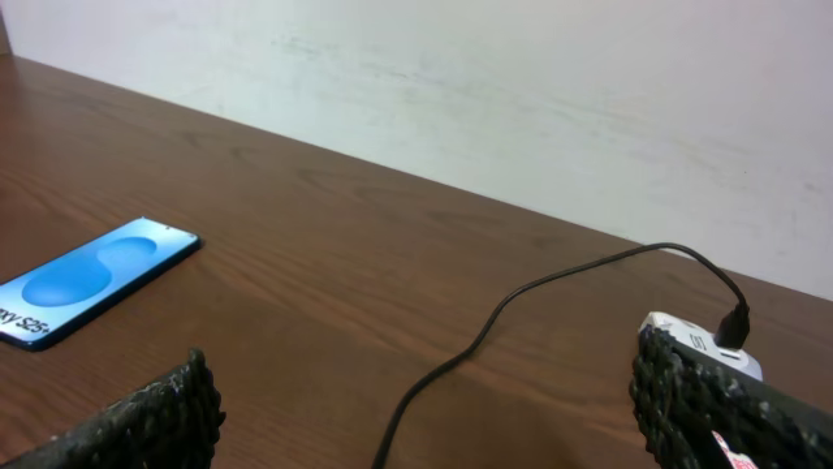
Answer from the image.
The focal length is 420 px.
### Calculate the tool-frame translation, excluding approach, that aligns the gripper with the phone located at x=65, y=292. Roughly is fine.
26 centimeters left and 10 centimeters down.

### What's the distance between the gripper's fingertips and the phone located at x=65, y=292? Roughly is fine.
34 centimeters.

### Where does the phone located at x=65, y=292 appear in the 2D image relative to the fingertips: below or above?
Above.

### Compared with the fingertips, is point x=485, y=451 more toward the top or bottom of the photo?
Bottom.

